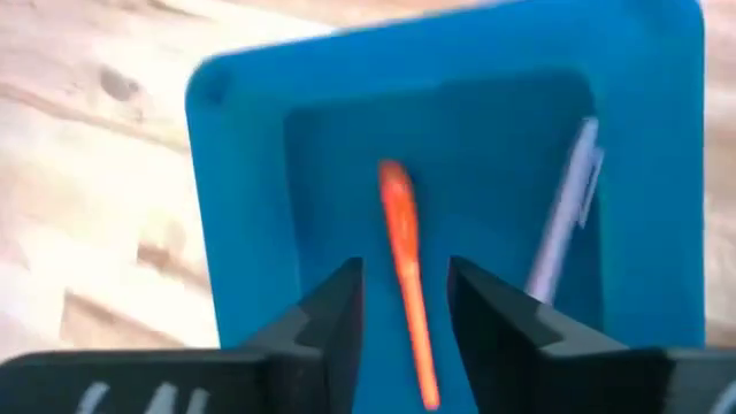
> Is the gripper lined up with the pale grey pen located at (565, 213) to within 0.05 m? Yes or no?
no
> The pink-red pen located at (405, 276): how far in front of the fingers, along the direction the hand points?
~0.078 m
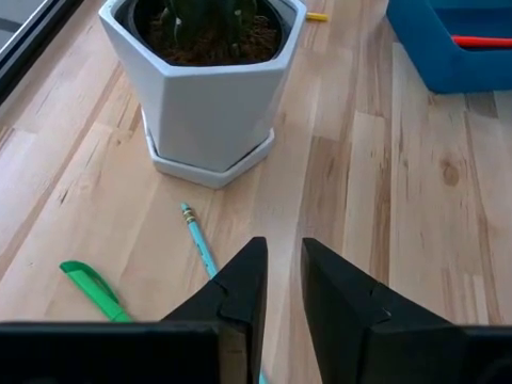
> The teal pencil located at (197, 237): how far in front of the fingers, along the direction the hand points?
~0.171 m
